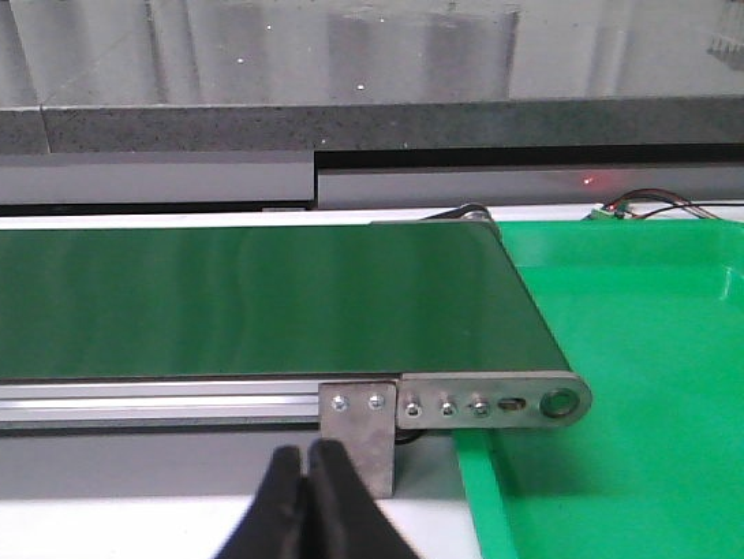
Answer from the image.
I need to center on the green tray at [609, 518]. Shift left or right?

right

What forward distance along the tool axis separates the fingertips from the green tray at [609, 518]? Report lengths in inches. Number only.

6.1

